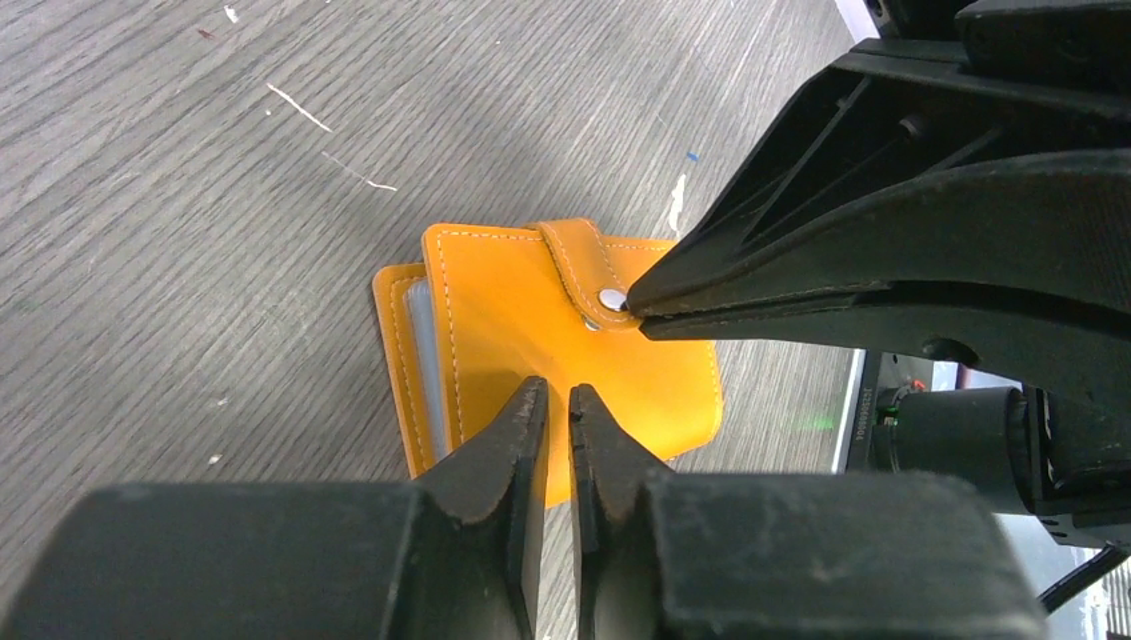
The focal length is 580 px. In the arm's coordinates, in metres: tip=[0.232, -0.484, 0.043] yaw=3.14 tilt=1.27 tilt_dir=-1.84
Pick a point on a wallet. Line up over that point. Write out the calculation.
Wallet: at (504, 312)
Spot straight below the gripper: (555, 392)
Offset right in the picture ≈ -0.015 m
Offset up in the picture ≈ 0.020 m
Picture right, in the arm's axes = (cos(yaw), sin(yaw)) = (cos(3.14), sin(3.14)) = (-1.000, 0.002)
Picture up, in the arm's axes = (-sin(yaw), cos(yaw)) = (-0.002, -1.000)
Move = offset right × picture right + offset up × picture up = -0.015 × (-1.000, 0.002) + 0.020 × (-0.002, -1.000) = (0.015, -0.020) m
New position = tip + move = (0.232, -0.484) + (0.015, -0.020) = (0.247, -0.504) m
Length of the move = √(0.015² + (-0.020)²) = 0.025 m
Lined up before moving (within 0.02 m)? 0.025 ≥ 0.02, so no
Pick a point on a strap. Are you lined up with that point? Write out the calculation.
Strap: at (575, 240)
Spot straight below the gripper: (555, 392)
Offset right in the picture ≈ 0.007 m
Offset up in the picture ≈ 0.045 m
Picture right, in the arm's axes = (cos(yaw), sin(yaw)) = (cos(3.14), sin(3.14)) = (-1.000, 0.002)
Picture up, in the arm's axes = (-sin(yaw), cos(yaw)) = (-0.002, -1.000)
Move = offset right × picture right + offset up × picture up = 0.007 × (-1.000, 0.002) + 0.045 × (-0.002, -1.000) = (-0.007, -0.045) m
New position = tip + move = (0.232, -0.484) + (-0.007, -0.045) = (0.225, -0.529) m
Length of the move = √((-0.007)² + (-0.045)²) = 0.046 m
Lined up (within 0.02 m)? 0.046 ≥ 0.02, so no
